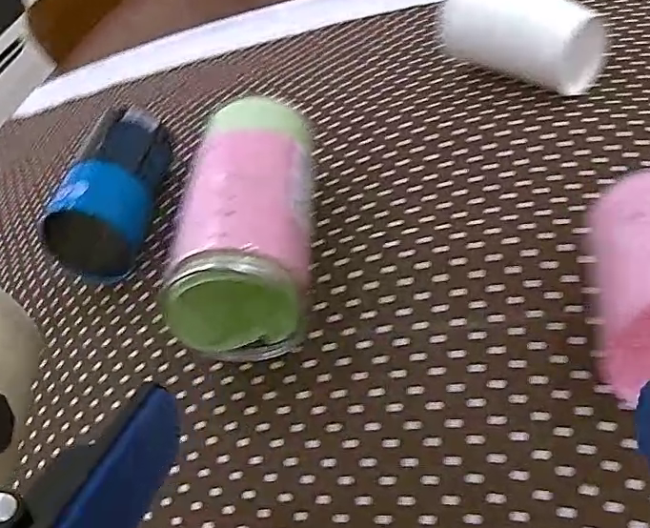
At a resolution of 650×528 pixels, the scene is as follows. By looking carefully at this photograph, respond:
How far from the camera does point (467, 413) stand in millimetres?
227

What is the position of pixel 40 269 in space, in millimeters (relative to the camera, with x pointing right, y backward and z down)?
(-221, -417, 7)

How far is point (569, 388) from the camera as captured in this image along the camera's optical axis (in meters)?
0.216

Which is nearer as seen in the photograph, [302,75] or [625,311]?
[625,311]

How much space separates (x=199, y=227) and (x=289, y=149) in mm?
71

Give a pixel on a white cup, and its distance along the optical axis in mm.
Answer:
(523, 32), 307 mm

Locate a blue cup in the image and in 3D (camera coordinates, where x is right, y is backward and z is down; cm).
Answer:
(99,213), at (-13.3, -32.7, -2.7)

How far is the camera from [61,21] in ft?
2.928

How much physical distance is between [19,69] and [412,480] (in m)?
1.684

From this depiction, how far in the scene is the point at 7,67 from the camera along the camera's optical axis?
1.429 m

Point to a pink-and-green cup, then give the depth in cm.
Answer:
[242, 242], 24.7 cm

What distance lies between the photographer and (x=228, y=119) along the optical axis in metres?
0.311

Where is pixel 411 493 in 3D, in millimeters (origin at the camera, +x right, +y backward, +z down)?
(31, -215, 89)

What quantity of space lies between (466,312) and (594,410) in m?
0.076

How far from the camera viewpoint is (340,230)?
323 mm

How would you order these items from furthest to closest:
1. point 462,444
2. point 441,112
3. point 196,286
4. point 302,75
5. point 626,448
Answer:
point 302,75 → point 441,112 → point 196,286 → point 462,444 → point 626,448

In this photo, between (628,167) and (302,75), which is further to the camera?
(302,75)

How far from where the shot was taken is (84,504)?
0.080 meters

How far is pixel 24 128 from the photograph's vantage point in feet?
2.098

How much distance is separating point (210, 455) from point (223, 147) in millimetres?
151
